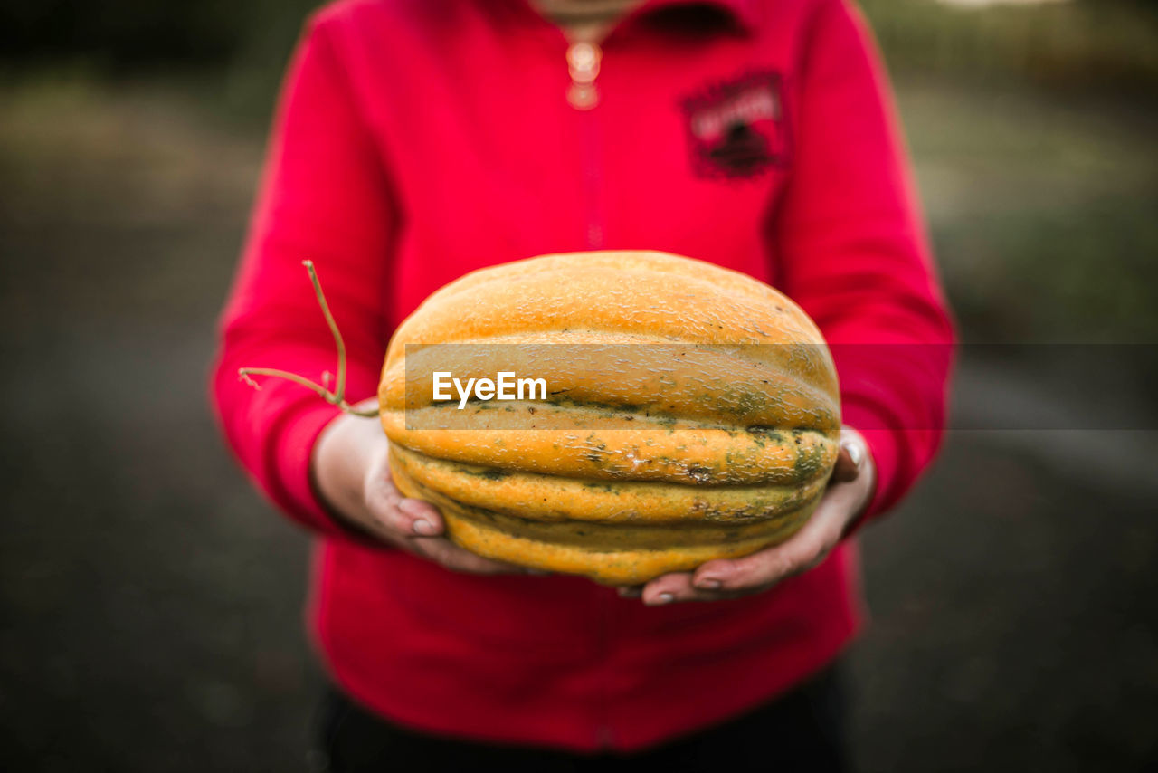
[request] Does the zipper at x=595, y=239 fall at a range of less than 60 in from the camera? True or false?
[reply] true
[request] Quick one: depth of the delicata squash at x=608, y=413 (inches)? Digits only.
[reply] 25.4
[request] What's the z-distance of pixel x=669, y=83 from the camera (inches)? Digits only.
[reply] 33.2
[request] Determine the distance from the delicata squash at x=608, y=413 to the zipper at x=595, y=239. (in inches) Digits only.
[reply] 8.6
